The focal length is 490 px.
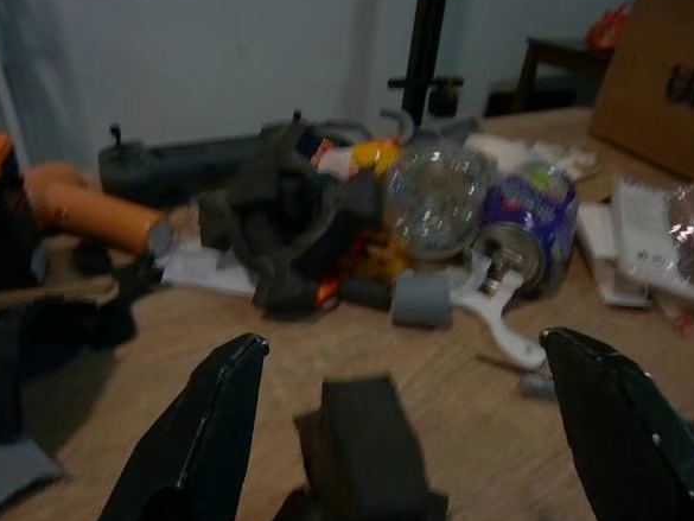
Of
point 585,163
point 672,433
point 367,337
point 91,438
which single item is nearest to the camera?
point 672,433

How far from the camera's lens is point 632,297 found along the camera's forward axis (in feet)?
1.048

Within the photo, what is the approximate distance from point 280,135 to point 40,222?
0.579 feet

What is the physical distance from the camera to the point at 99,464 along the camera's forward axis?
0.193m

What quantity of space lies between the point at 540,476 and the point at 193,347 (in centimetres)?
18.0

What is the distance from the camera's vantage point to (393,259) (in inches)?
12.28

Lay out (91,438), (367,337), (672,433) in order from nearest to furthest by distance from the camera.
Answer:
(672,433) < (91,438) < (367,337)

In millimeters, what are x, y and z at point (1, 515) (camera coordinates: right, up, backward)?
(-125, -92, -174)

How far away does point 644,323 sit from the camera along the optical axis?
30.9cm

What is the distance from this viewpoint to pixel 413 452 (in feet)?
0.377

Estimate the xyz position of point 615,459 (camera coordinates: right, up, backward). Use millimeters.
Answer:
(44, -33, -77)

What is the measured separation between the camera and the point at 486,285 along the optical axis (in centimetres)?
30.7

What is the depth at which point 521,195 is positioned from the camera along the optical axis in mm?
328

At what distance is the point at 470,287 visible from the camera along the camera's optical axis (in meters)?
0.306

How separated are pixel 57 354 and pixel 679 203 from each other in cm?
44.0

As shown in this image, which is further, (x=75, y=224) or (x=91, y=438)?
(x=75, y=224)

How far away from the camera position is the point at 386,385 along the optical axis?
13.0 cm

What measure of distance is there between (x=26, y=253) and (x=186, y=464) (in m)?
0.254

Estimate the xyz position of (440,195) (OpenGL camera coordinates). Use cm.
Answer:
(5.4, 3.8, -27.6)

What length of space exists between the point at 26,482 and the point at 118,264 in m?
0.164

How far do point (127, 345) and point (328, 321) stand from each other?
0.109 meters

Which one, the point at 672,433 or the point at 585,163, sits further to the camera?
the point at 585,163

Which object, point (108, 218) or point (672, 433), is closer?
point (672, 433)
